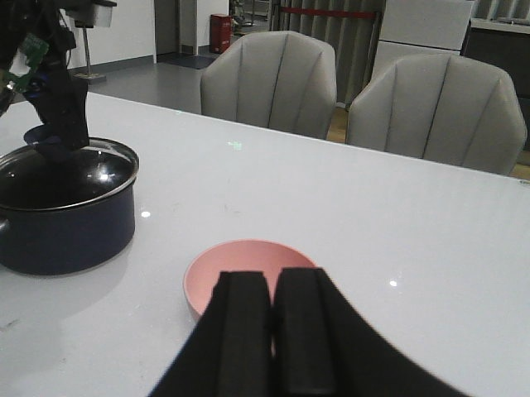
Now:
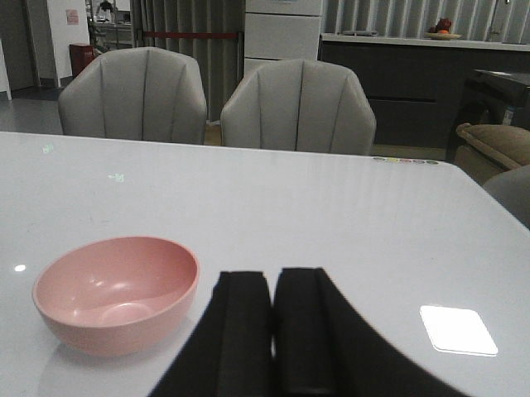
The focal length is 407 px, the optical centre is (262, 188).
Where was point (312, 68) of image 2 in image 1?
[459, 66]
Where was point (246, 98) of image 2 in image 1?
[379, 93]
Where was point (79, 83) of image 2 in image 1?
[221, 63]
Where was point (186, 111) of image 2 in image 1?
[315, 99]
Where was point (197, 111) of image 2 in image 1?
[326, 99]
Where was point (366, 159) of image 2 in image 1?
[510, 181]
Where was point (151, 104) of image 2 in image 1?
[282, 88]
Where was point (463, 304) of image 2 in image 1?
out of view
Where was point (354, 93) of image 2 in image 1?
[505, 98]
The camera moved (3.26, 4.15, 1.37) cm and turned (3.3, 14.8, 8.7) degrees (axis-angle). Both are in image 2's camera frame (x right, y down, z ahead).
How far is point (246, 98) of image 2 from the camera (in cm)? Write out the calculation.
In image 1: (379, 93)
Lens distortion: small
Without the rotation = (379, 93) rotated by (-3.3, -14.8, -8.7) degrees = (257, 112)
Parallax in y = 112 - 98 = 14 px
Pixels from centre = 112 - 188 = -76 px
Depth = (focal length · move down - pixels from centre · move ahead) / parallax = (407 · 4.15 - (-76) · 1.37) / 14 = (1689.05 - (-104.12)) / 14 = 1793.17 / 14 = 128.1 cm
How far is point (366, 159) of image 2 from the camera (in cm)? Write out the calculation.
In image 1: (510, 181)
Lens distortion: small
Without the rotation = (510, 181) rotated by (-3.3, -14.8, -8.7) degrees = (381, 178)
Parallax in y = 178 - 159 = 19 px
Pixels from centre = 178 - 188 = -10 px
Depth = (focal length · move down - pixels from centre · move ahead) / parallax = (407 · 4.15 - (-10) · 1.37) / 19 = (1689.05 - (-13.7)) / 19 = 1702.75 / 19 = 89.6 cm
